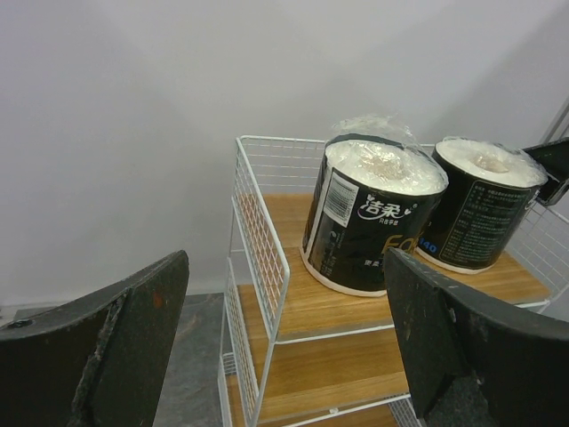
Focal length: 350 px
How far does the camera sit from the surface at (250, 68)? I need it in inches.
21.6
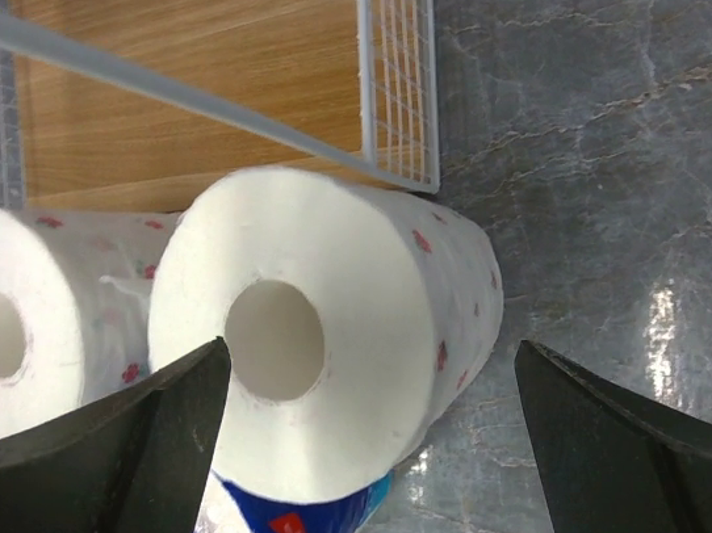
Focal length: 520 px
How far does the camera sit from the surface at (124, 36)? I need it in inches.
12.7
